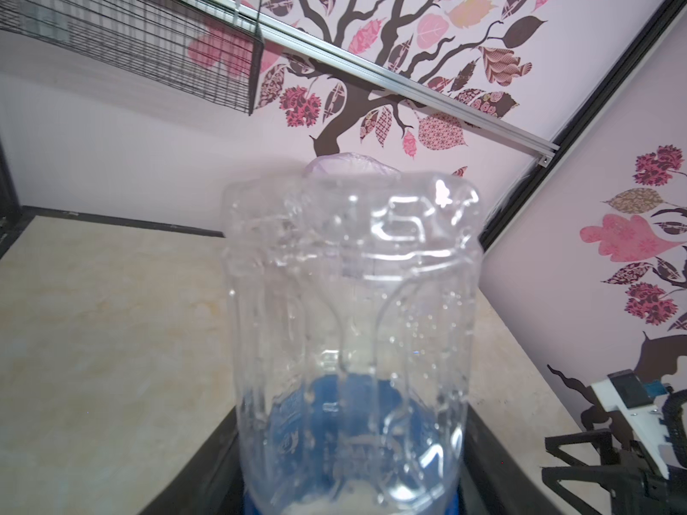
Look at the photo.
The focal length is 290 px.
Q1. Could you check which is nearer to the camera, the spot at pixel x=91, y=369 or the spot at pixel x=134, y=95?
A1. spot at pixel x=91, y=369

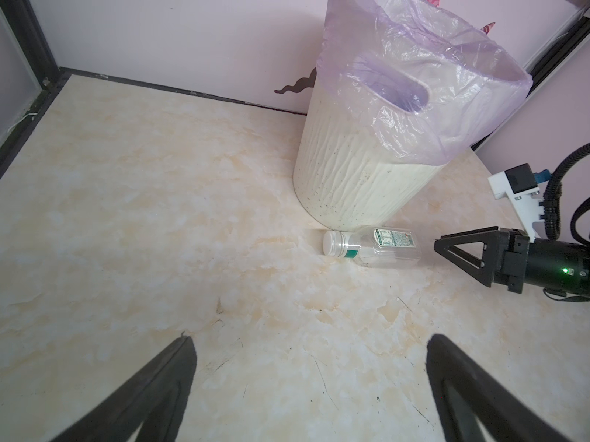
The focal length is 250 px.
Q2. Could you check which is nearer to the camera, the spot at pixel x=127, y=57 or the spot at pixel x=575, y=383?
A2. spot at pixel x=575, y=383

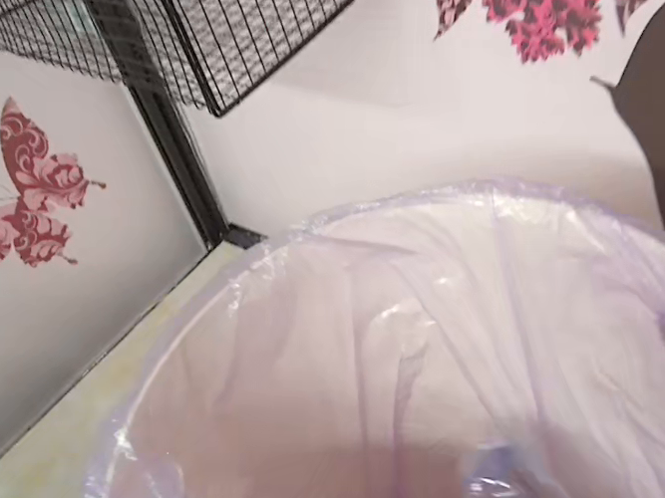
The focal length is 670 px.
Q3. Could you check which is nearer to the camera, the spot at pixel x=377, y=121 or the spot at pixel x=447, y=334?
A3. spot at pixel x=447, y=334

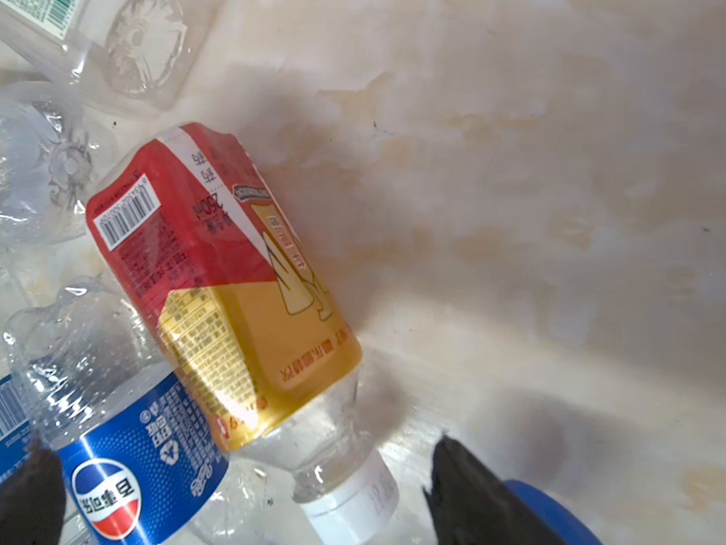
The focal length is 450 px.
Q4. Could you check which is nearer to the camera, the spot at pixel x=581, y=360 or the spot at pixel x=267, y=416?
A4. spot at pixel x=267, y=416

